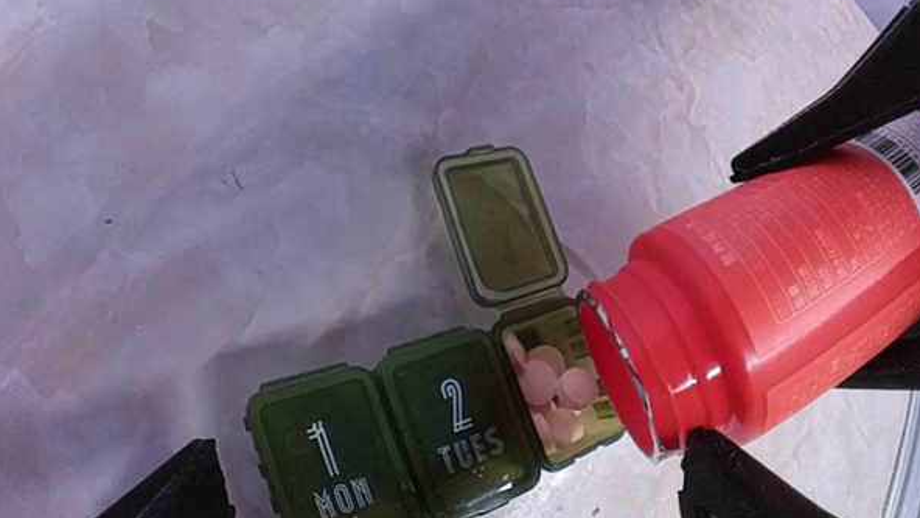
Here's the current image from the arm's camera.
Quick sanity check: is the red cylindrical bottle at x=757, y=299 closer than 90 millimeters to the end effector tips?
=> Yes
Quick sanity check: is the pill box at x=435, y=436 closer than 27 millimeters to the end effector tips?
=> Yes
